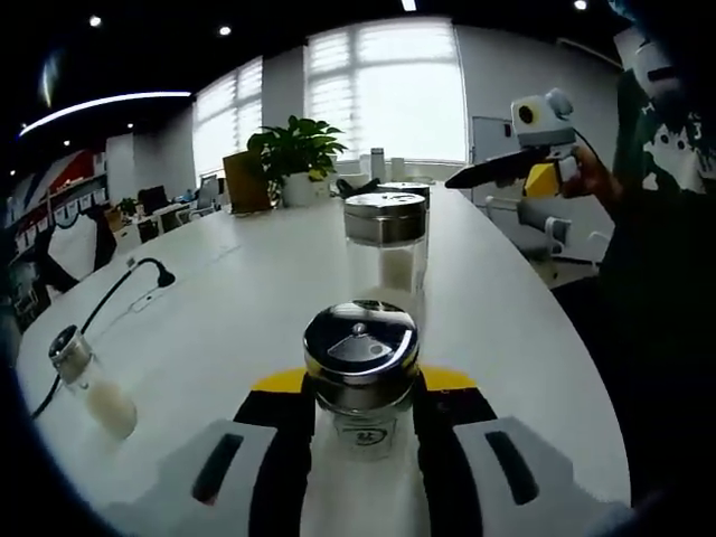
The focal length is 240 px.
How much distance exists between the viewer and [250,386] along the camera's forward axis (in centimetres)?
14.8

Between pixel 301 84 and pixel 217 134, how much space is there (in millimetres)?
1634

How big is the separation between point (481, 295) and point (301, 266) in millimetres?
254

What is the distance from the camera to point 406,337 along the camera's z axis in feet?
0.263

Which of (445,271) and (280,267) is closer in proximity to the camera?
(445,271)

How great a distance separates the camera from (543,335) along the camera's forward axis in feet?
0.578

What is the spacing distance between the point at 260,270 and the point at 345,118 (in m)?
2.389

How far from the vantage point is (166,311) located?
23.1 cm

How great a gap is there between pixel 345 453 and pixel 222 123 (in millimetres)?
3921

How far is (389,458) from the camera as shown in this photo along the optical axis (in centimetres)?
10.1

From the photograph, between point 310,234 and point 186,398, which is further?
point 310,234

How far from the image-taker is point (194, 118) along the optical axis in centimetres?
258.0

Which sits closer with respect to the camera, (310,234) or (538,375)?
(538,375)

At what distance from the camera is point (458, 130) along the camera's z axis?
75.55 inches

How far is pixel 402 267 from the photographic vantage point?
141 mm

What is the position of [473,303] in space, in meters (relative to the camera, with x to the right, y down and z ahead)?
(0.119, 0.042, 0.238)

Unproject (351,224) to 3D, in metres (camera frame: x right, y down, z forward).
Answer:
(-0.008, -0.025, 0.140)
